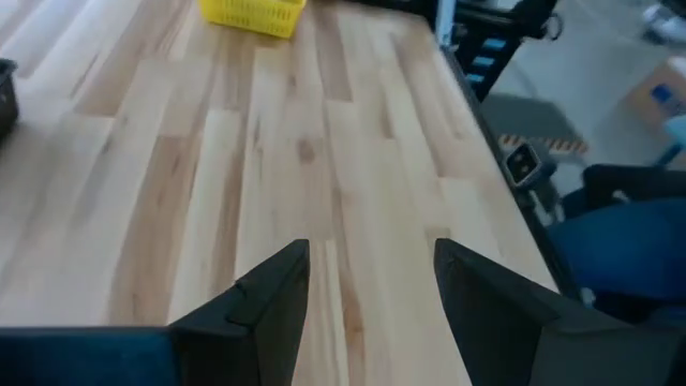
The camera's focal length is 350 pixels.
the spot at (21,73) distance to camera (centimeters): 36.3
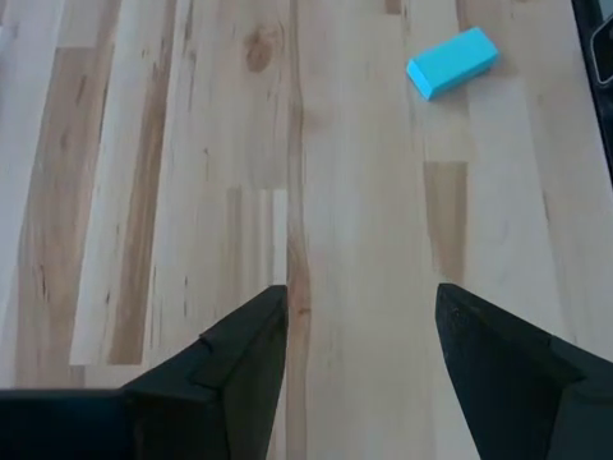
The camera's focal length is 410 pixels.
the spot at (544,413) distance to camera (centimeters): 6.0
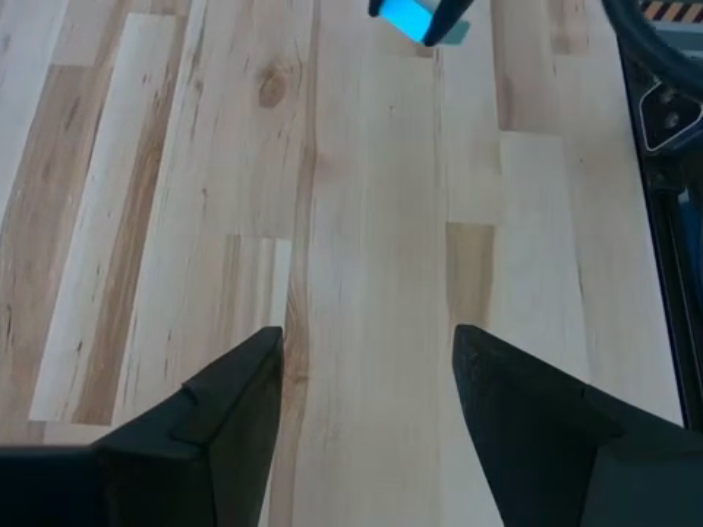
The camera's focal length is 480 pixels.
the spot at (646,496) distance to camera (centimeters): 5.2
